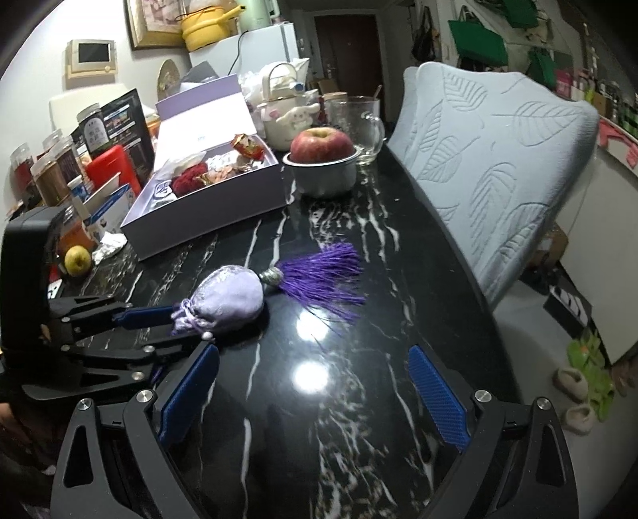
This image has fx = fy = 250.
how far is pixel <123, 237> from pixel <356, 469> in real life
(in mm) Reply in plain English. The distance is about 437 millimetres.
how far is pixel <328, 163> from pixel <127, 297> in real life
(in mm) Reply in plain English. The distance is about 281 millimetres.
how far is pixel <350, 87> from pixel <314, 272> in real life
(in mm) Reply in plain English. The distance is about 3908 millimetres.
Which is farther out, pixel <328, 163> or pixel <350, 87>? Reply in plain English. Farther: pixel <350, 87>
